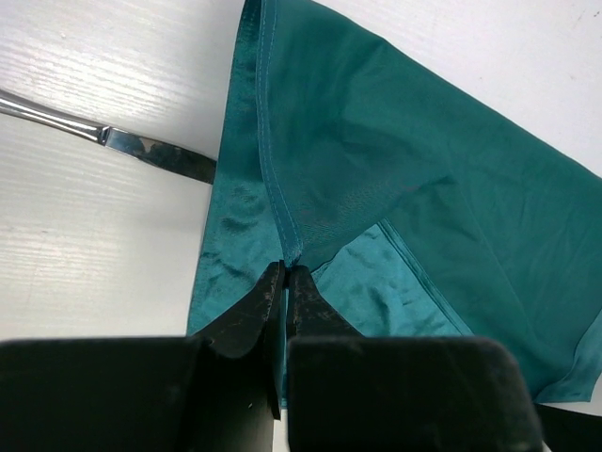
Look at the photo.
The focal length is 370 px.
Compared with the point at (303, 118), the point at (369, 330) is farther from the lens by 7 centimetres.
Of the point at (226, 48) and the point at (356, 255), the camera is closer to the point at (226, 48).
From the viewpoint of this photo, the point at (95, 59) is 20 centimetres away.
